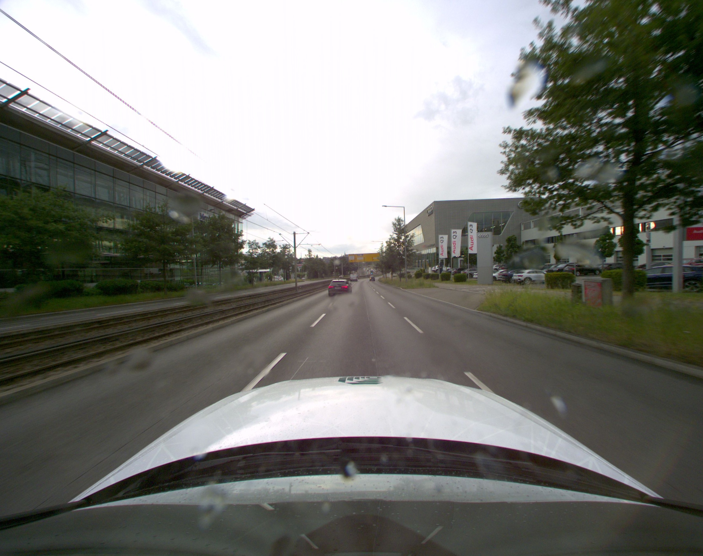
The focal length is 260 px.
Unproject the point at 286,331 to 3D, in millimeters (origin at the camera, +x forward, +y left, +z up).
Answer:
(7582, 2033, -1577)

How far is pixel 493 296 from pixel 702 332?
25.9 ft

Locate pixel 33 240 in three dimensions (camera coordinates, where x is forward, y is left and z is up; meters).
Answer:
(17.01, 20.87, 2.32)

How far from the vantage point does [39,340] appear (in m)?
7.46

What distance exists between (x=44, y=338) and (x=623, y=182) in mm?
15756

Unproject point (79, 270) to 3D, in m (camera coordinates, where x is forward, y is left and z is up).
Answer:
(20.94, 22.07, 0.47)

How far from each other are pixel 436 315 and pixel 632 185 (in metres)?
6.34

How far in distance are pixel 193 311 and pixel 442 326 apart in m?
12.9

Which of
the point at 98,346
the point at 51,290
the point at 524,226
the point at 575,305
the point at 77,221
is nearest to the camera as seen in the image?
the point at 98,346

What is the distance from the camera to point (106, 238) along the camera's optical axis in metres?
20.1

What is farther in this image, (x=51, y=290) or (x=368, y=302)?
(x=51, y=290)

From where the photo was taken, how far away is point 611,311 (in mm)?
7014

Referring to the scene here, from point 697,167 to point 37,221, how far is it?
29.3 m

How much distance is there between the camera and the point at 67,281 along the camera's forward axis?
26.0 metres

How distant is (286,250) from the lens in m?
78.0

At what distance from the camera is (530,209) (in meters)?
7.78

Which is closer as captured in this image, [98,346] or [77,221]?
[98,346]

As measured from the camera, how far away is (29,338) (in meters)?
7.27

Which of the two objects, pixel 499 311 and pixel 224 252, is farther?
pixel 224 252

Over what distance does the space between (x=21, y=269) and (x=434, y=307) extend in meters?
26.2

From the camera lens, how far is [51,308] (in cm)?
1849

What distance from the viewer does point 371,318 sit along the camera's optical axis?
980 cm

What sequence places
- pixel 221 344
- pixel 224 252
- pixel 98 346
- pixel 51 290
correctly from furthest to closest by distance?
pixel 224 252
pixel 51 290
pixel 98 346
pixel 221 344
